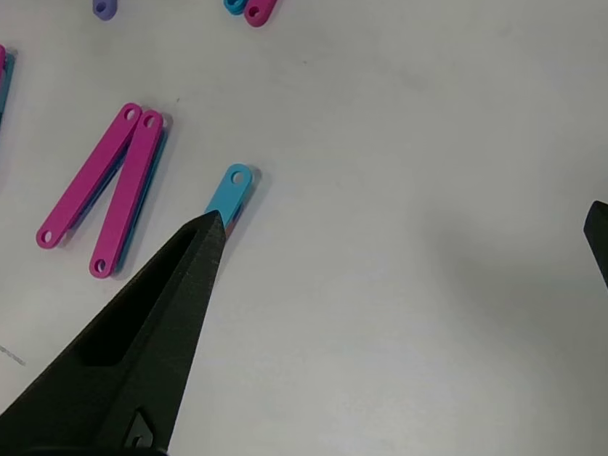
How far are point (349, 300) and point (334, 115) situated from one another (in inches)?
5.11

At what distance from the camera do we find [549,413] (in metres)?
0.244

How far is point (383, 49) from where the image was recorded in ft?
1.088

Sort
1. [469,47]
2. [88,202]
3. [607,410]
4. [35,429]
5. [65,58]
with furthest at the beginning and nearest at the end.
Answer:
[65,58] > [88,202] > [469,47] > [607,410] > [35,429]

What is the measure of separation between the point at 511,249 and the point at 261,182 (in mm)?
175

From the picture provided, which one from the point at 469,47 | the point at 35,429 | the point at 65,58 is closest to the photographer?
the point at 35,429

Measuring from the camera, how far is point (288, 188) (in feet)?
1.096

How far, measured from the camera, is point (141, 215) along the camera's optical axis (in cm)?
37.3

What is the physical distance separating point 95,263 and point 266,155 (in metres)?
0.147

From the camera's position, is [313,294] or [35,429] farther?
[313,294]

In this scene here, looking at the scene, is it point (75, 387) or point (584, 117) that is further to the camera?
point (584, 117)

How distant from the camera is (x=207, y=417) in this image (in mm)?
317

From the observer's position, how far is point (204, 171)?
0.361 metres

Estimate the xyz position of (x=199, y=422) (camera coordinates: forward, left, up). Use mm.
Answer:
(318, 68, -128)

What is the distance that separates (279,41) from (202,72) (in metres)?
0.066

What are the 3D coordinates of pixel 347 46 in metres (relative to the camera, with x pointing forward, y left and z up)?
(0.342, -0.032, 0.130)

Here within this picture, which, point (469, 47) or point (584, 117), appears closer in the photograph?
point (584, 117)

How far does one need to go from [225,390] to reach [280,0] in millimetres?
288

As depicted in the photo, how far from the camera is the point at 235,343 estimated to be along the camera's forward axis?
0.322 metres

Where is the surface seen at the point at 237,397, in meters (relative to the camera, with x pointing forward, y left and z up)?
(0.312, 0.042, -0.110)

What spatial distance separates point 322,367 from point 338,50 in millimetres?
222

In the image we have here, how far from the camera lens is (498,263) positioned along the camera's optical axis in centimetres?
27.2

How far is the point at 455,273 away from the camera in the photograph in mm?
280
